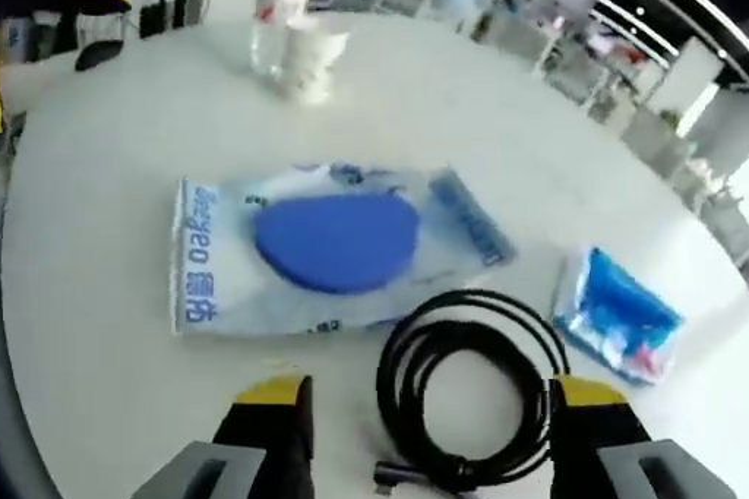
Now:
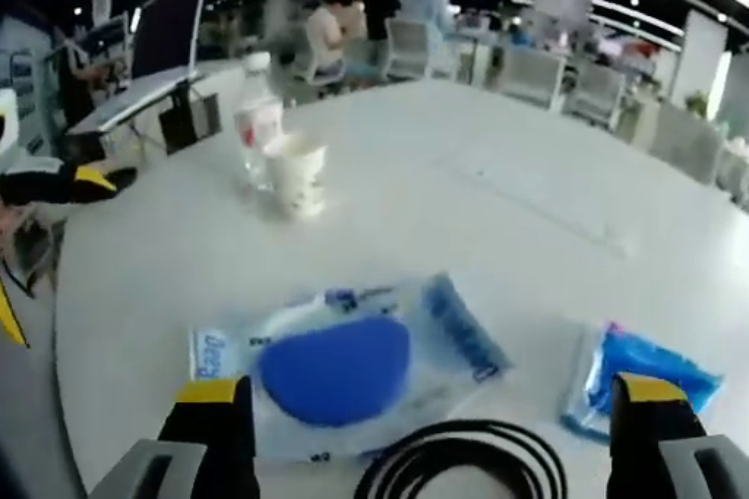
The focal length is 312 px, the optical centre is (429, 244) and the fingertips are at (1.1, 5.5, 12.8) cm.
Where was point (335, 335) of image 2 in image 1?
[339, 205]
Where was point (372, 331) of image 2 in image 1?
[379, 206]
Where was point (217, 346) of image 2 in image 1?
[207, 198]
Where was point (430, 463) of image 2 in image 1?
[441, 343]
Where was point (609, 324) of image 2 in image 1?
[593, 248]
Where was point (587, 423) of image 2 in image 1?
[575, 328]
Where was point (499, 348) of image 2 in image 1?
[506, 239]
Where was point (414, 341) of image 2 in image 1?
[423, 222]
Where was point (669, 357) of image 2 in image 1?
[642, 289]
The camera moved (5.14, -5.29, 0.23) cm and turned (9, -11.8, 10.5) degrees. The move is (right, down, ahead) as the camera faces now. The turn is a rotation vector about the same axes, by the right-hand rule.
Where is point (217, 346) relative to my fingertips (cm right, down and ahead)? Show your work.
Match in image 1: (207, 198)
Lens distortion: too large to triangulate
Depth by eye ≈ 17.7 cm
Right of the camera ≈ -15.3 cm
Down from the camera ≈ 7.3 cm
From the fingertips = (right, down, depth) - fingertips = (-15.3, 7.3, 17.7) - (1.1, 5.5, 12.8) = (-16.4, 1.8, 4.9) cm
Would closing now pinch that exact spot? no
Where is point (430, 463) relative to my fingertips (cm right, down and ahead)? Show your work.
Match in image 1: (441, 343)
Lens distortion: significant, but it mostly cancels in the depth
Without the rotation = (441, 343) rotated by (-9, 11.8, -10.5) degrees = (535, 395)
Disparity in x = 535 - 430 = 105 px
Pixels from centre = 535 - 429 = 106 px
Depth = (focal length × move right - pixels from centre × move ahead) / disparity = (312 × 5.14 - 106 × 0.23) / 105 = (1603.68 - 24.38) / 105 = 1579.3 / 105 = 15.0 cm
Right of the camera ≈ 0.1 cm
Down from the camera ≈ 12.8 cm
From the fingertips = (right, down, depth) - fingertips = (0.1, 12.8, 15.0) - (1.1, 5.5, 12.8) = (-1.0, 7.3, 2.2) cm
Would closing now pinch that exact spot? no
